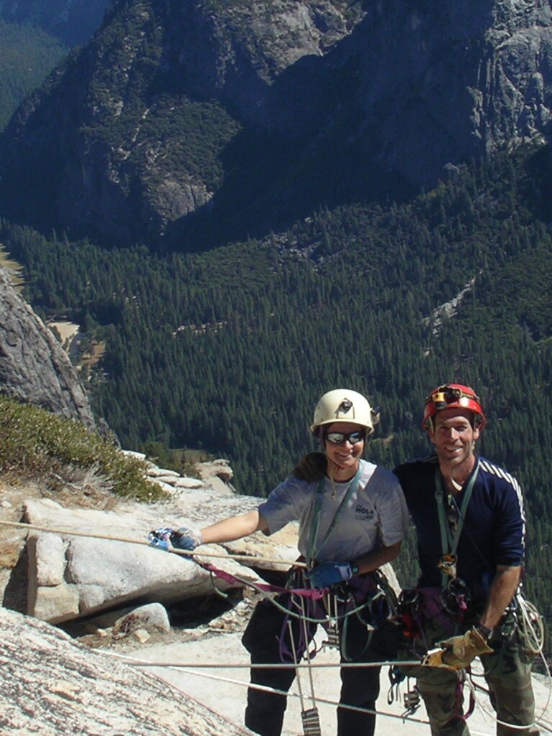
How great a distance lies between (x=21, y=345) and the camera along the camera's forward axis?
46865mm

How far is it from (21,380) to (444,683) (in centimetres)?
3990

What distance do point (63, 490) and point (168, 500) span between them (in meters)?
2.02

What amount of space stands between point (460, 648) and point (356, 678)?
0.87 metres

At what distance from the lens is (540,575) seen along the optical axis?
63281mm

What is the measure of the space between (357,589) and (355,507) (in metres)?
0.66

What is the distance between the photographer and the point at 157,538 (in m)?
7.43

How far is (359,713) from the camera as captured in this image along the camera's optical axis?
24.9 ft

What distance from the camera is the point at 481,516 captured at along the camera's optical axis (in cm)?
732

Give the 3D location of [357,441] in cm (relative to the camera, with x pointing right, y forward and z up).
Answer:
(60, 730, -53)

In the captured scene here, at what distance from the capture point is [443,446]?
7206 millimetres

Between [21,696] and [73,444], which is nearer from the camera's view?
[21,696]

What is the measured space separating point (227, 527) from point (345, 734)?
5.98 ft

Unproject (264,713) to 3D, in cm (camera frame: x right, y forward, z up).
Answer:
(-8, 784, -262)

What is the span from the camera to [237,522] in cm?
754

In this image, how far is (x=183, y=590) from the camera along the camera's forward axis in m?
11.8

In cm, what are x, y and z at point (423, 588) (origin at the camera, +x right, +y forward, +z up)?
(114, 778, -168)

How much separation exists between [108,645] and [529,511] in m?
67.9

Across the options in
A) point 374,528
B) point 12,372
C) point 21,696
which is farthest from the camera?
point 12,372

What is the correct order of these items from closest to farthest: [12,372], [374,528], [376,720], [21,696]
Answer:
[21,696]
[374,528]
[376,720]
[12,372]

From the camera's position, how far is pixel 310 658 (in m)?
7.97

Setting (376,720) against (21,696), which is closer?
(21,696)
